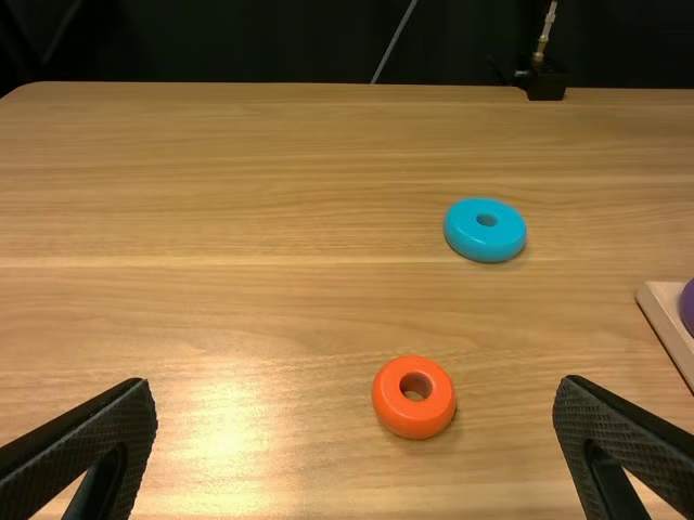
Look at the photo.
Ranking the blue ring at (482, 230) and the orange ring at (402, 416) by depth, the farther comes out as the blue ring.
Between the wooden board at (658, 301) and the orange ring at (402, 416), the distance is 18.3 cm.
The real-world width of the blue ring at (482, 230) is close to 6.0 cm.
